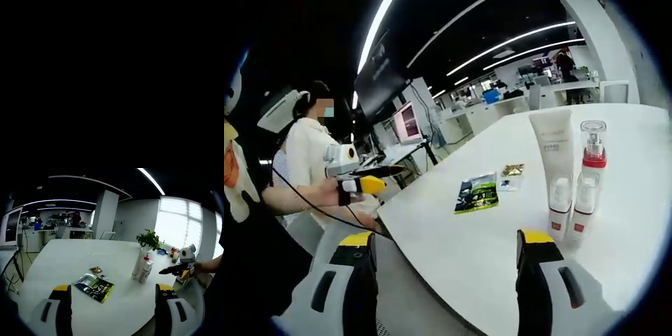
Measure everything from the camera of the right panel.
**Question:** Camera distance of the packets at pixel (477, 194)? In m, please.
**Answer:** 0.39 metres.

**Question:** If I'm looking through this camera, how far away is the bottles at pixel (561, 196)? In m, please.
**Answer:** 0.13 metres.

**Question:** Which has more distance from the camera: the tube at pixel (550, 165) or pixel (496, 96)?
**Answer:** Pixel (496, 96).

